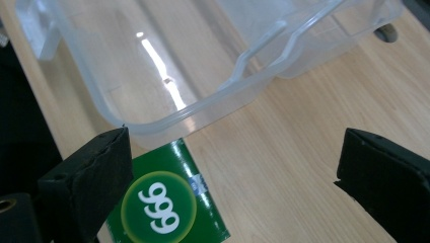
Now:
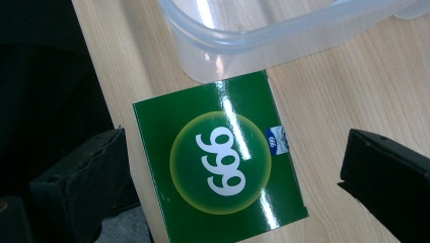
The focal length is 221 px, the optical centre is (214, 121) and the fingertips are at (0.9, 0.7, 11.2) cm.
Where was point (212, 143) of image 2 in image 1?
[151, 196]
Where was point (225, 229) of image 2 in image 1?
out of view
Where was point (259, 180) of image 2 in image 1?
[189, 216]
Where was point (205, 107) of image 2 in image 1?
[143, 171]
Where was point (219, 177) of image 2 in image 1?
[159, 220]
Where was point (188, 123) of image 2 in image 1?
[130, 185]
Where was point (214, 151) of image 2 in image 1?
[153, 201]
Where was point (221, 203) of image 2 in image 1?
[163, 239]
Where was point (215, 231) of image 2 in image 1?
out of view
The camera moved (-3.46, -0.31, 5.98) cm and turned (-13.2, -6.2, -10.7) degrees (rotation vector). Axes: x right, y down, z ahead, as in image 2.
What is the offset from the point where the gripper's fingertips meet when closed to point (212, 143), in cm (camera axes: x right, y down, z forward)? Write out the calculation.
Match in image 1: (151, 196)
Lens distortion: small
With the camera's turn undone = (151, 196) rotated by (13.2, 6.2, 10.7) degrees = (171, 132)
Shift in x = 171 - 212 = -41 px
Pixels from centre = 171 - 214 = -43 px
Depth = (focal length * move right - pixels from centre * move ahead) / shift = (221 * (-3.46) - (-43) * 5.98) / (-41) = (-764.66 - (-257.14)) / (-41) = -507.52 / (-41) = 12.4 cm
Right of the camera = (x - centre x) * depth / focal length = (212 - 214) * 12.4 / 221 = -0.1 cm
Down from the camera = (y - centre y) * depth / focal length = (143 - 121) * 12.4 / 221 = 1.2 cm
From the fingertips = (right, down, depth) - fingertips = (-0.1, 1.2, 12.4) - (0.9, 0.7, 11.2) = (-1.0, 0.5, 1.2) cm
Is that point where the fingertips would close? maybe
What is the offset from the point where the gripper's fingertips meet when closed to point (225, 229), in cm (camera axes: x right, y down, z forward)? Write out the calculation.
Match in image 1: out of view, so can't triangulate
Depth ≈ 12.0 cm
Right of the camera = (x - centre x) * depth / focal length = (225 - 214) * 12.0 / 221 = 0.6 cm
Down from the camera = (y - centre y) * depth / focal length = (229 - 121) * 12.0 / 221 = 5.9 cm
From the fingertips = (right, down, depth) - fingertips = (0.6, 5.9, 12.0) - (0.9, 0.7, 11.2) = (-0.3, 5.2, 0.8) cm
Is that point where the fingertips would close? no
